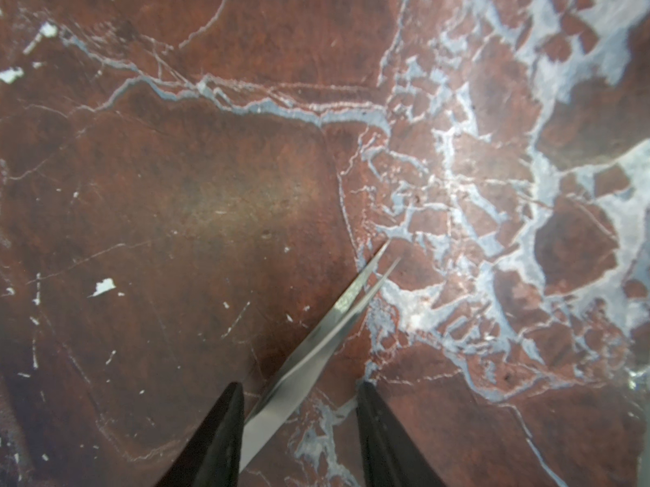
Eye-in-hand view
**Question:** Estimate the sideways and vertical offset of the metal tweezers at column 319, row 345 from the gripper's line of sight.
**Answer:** Right by 0.007 metres / up by 0.014 metres

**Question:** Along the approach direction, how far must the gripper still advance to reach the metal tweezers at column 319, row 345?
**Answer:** Approx. 0.010 metres

